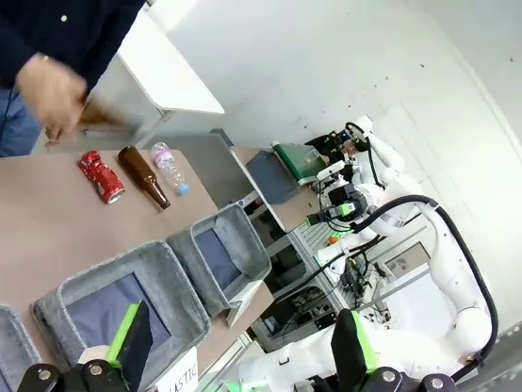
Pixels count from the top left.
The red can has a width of 5.3 cm.
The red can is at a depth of 75.2 cm.
